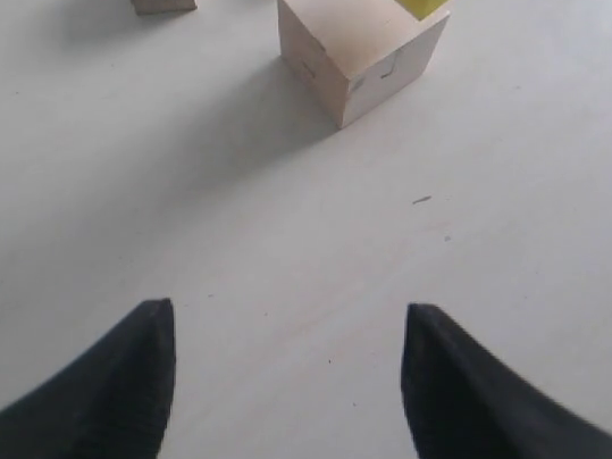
In the actual world, pixel x=287, y=188 is how far from pixel x=355, y=245 in millimeters? 65 mm
What's the range from the camera to pixel x=287, y=188 in millimeters? 407 mm
Can you measure pixel x=184, y=381 to pixel x=142, y=418 in millimeters? 293 mm
What distance separates pixel x=355, y=245 from the camera in millimeters? 398 mm
What distance is pixel x=548, y=264 from the camera at in millimeters? 395 mm
What distance separates pixel x=130, y=299 from pixel x=548, y=264 in millimeters? 290 mm
